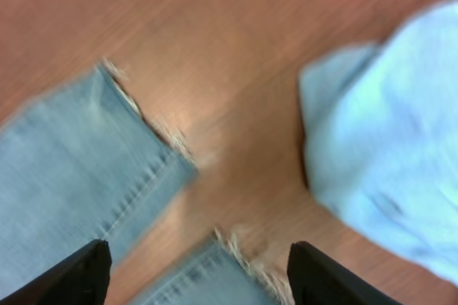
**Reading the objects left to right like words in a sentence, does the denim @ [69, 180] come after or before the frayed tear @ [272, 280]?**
before

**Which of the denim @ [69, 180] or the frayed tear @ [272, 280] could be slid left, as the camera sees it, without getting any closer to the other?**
the denim

